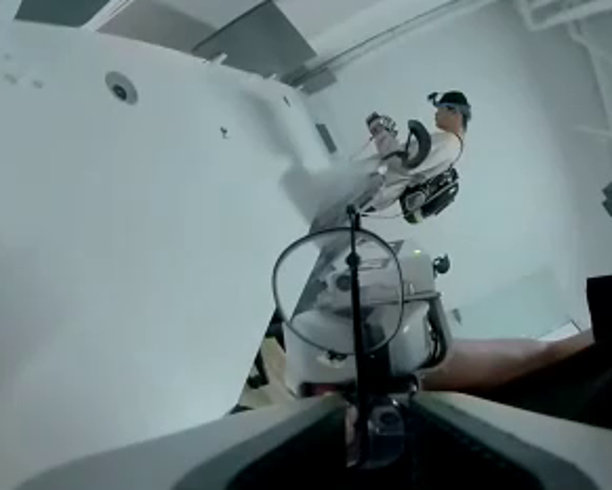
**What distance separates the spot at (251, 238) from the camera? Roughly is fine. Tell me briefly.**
68 centimeters.

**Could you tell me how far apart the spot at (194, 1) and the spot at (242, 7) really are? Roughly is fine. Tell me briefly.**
Best guess: 29 centimeters.

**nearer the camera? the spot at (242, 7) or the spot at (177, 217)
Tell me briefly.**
The spot at (177, 217), it seems.

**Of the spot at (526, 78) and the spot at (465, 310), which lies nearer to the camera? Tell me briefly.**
The spot at (526, 78), I think.

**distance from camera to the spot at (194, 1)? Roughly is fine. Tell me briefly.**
94 centimeters or so.

